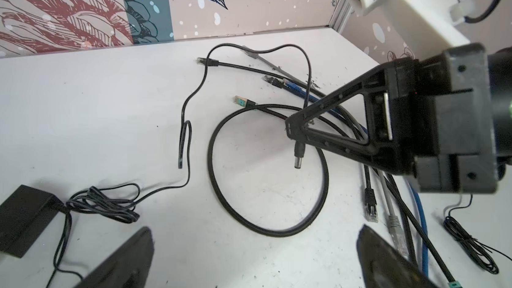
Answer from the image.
jaw tip to the plug near (x=8, y=232) distance (cm) = 22.9
